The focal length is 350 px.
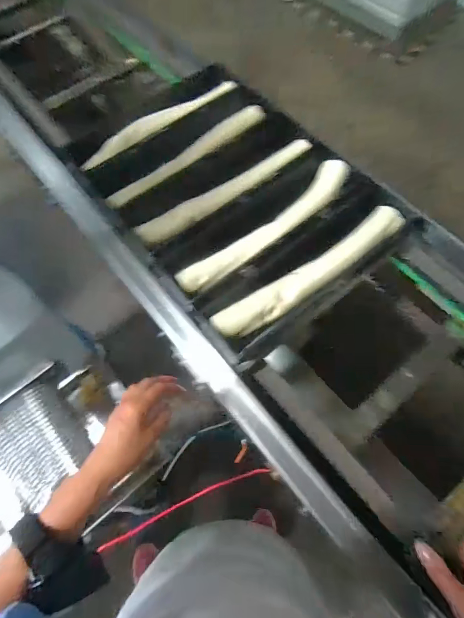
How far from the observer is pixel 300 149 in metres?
0.64

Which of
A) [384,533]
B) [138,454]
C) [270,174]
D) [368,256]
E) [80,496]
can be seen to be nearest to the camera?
[80,496]

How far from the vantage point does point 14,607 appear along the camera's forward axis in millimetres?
271

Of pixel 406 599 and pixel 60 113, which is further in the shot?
pixel 60 113

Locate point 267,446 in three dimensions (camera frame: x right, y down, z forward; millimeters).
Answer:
(50, 195, 502)

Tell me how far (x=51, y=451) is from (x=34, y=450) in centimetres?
2.8

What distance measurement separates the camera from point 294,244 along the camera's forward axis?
57.2cm

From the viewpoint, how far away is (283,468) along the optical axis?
0.49 meters

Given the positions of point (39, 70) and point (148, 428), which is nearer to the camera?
point (148, 428)

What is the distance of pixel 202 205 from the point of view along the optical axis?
1.996 ft

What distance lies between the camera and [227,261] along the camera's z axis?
0.57 meters

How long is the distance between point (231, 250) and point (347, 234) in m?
0.19

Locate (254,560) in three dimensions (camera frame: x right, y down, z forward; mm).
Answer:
(32, 357, 504)

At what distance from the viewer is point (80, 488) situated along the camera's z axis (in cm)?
34.4

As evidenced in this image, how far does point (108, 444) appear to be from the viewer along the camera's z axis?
1.211 ft

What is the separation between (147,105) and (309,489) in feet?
3.33

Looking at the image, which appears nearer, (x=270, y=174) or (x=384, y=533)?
(x=384, y=533)

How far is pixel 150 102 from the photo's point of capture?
0.99m

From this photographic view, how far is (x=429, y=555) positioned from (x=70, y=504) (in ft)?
1.20

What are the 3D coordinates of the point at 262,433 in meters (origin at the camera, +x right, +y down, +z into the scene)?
(0.043, 0.176, 0.504)

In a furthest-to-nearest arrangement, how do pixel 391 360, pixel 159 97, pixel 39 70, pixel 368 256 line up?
pixel 39 70
pixel 159 97
pixel 391 360
pixel 368 256

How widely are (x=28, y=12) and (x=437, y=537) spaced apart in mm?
1771

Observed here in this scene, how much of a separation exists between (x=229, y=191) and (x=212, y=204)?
0.124 feet
